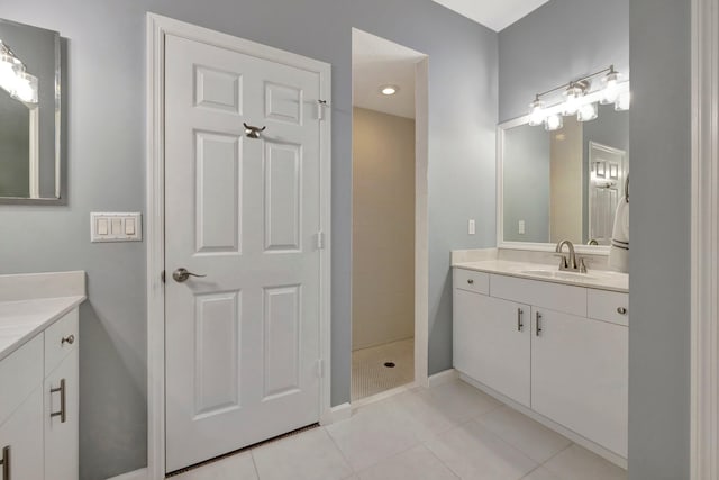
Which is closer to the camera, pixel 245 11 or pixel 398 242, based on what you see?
pixel 245 11

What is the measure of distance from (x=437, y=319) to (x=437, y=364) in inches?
13.1

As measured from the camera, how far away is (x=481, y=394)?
6.97ft

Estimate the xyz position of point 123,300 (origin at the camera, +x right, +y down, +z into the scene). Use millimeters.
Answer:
(-1021, 262, 1312)

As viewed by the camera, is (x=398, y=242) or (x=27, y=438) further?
(x=398, y=242)

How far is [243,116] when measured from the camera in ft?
4.96

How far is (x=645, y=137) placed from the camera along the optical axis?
0.79 meters

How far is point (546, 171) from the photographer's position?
228cm

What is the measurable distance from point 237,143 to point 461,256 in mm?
1742

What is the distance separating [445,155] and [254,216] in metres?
1.46

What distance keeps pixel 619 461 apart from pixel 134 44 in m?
2.92

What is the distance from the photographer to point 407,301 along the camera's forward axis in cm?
337

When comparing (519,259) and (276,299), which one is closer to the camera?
(276,299)

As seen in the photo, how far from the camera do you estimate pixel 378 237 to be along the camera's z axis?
3164 mm

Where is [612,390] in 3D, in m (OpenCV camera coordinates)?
(1.20, 0.71, 1.44)

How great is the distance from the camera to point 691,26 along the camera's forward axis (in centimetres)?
69

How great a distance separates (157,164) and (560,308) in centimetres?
212

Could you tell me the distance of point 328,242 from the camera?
5.78 ft

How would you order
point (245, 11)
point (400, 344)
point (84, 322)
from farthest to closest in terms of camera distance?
point (400, 344) → point (245, 11) → point (84, 322)

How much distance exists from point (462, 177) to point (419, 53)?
0.93 meters

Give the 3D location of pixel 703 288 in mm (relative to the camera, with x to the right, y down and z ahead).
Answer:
(768, 108, 677)

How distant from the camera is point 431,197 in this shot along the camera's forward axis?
2.20 m

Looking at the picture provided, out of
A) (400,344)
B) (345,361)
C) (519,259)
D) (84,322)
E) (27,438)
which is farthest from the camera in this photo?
(400,344)
